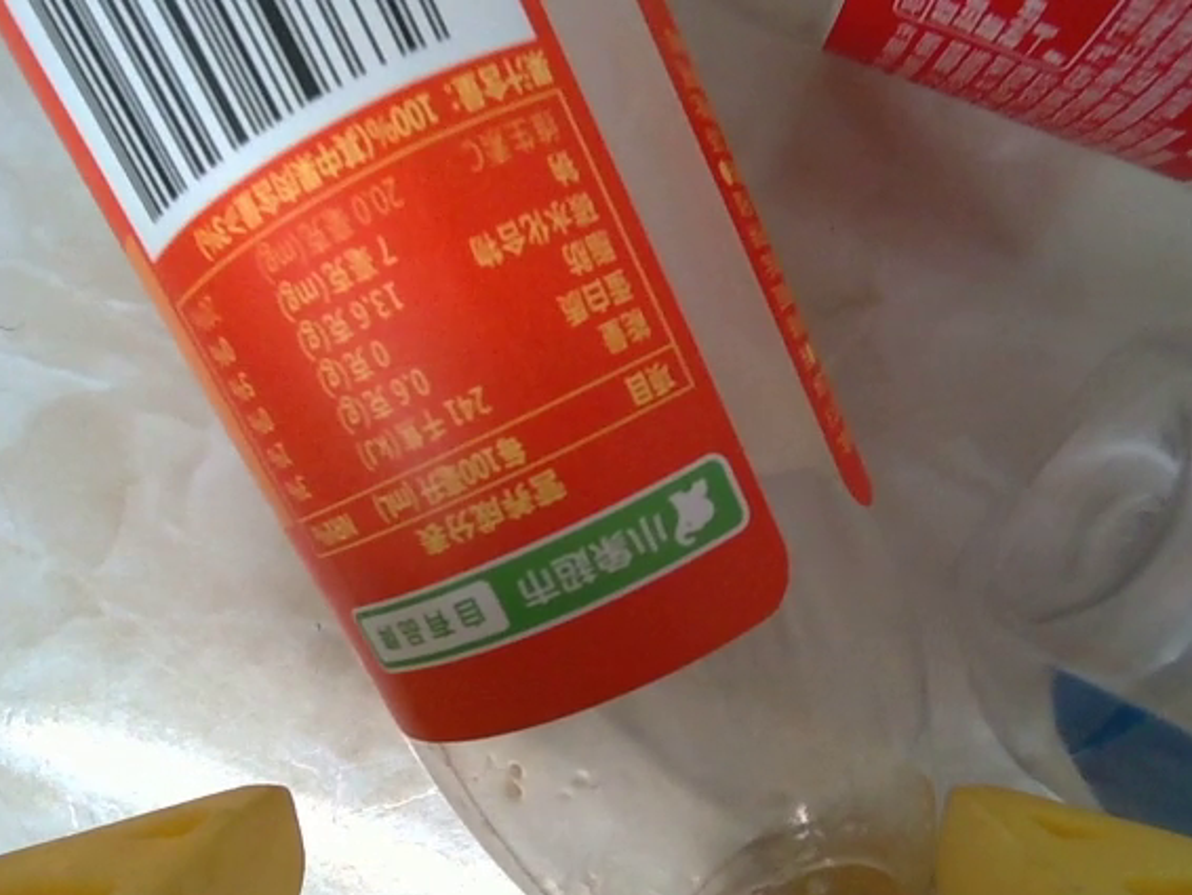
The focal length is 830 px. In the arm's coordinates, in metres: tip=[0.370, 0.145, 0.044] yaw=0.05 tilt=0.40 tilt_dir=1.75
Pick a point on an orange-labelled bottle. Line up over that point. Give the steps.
Orange-labelled bottle: at (468, 359)
Spot straight below the gripper: (631, 732)
Error right in the image ≈ -0.011 m
Error up in the image ≈ 0.049 m
Image right, in the arm's axes = (cos(yaw), sin(yaw)) = (cos(0.05), sin(0.05)) = (0.999, 0.050)
Image up, in the arm's axes = (-sin(yaw), cos(yaw)) = (-0.050, 0.999)
Move = error right × image right + error up × image up = -0.011 × (0.999, 0.050) + 0.049 × (-0.050, 0.999) = (-0.013, 0.048) m
Goal = tip + move = (0.370, 0.145) + (-0.013, 0.048) = (0.357, 0.193) m
Distance to move = √((-0.013)² + 0.048²) = 0.050 m
Lined up already (within 0.02 m)? 0.050 ≥ 0.02, so no
